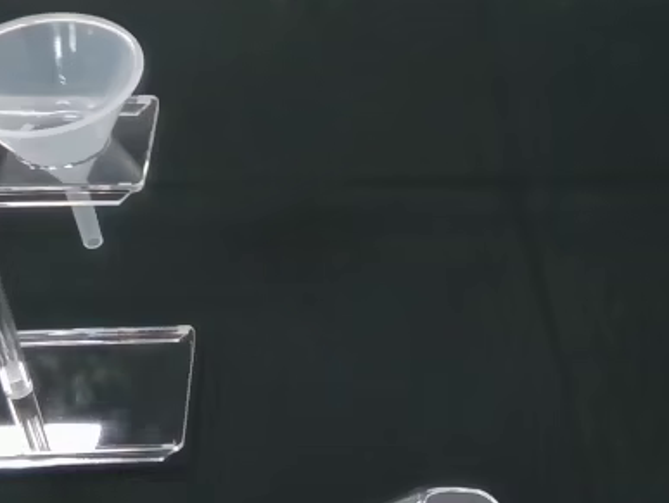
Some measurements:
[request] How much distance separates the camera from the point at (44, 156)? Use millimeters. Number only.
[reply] 478
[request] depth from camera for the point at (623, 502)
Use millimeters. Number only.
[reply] 572
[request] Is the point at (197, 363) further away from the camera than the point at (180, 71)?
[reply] no
